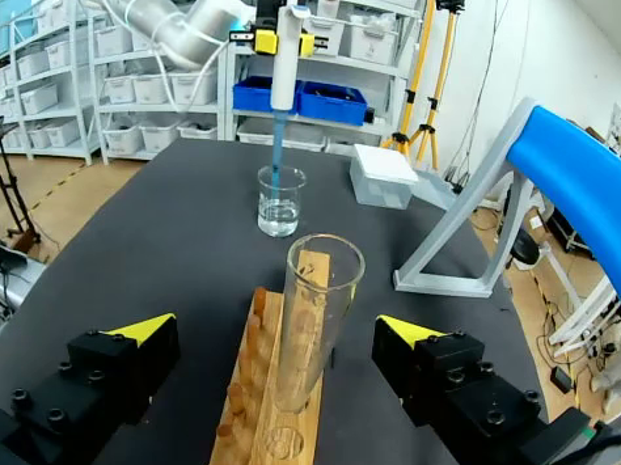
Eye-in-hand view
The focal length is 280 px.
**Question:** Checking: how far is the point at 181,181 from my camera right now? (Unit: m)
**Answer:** 0.470 m

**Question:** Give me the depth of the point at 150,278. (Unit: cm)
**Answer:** 29.3 cm

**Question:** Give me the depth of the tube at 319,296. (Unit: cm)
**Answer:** 7.2 cm

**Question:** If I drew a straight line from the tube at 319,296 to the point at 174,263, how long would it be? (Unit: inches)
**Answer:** 11.9 in

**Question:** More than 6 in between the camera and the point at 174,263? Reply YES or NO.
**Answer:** YES

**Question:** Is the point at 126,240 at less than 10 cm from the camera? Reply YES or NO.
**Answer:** NO

